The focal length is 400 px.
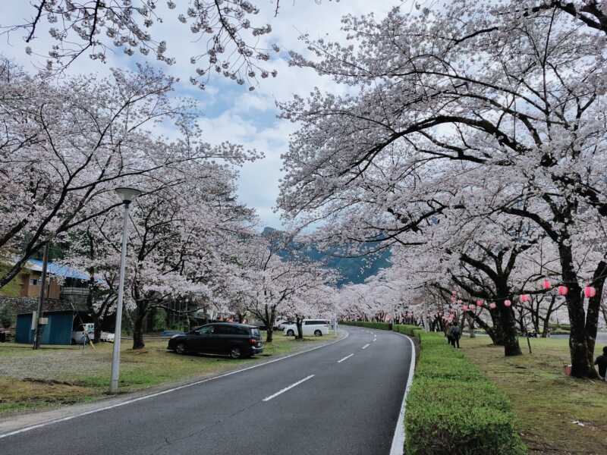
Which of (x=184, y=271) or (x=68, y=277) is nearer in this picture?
(x=184, y=271)

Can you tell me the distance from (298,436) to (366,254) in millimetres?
7954

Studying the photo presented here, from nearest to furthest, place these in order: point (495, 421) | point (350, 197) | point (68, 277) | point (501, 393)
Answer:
point (495, 421)
point (501, 393)
point (350, 197)
point (68, 277)

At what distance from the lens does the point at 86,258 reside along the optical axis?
75.3ft

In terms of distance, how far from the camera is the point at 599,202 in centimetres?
858

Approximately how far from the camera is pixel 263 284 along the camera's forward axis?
30641 mm

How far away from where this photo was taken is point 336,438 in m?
6.36

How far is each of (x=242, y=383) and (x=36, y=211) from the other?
8088mm

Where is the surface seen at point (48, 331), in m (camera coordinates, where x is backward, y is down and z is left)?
(-26.70, 6.85, 16.88)

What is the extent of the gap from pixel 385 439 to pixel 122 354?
16132 millimetres

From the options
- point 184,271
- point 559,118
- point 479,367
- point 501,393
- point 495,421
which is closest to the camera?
point 495,421

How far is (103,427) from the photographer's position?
6.97 m

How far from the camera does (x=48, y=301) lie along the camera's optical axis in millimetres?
35438

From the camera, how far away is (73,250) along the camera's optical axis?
28.5m

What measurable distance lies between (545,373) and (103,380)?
14.7 m

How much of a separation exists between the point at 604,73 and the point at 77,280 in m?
46.7

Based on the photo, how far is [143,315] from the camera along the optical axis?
65.7 feet

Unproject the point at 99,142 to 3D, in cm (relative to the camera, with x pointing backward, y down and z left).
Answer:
(-1080, -226, 547)

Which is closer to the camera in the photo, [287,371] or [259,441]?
[259,441]

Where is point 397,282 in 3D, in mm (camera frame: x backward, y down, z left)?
(-39156, 5331, -9082)

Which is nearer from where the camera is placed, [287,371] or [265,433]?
[265,433]

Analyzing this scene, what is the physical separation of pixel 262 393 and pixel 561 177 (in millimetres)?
8645

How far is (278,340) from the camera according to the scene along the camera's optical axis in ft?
117
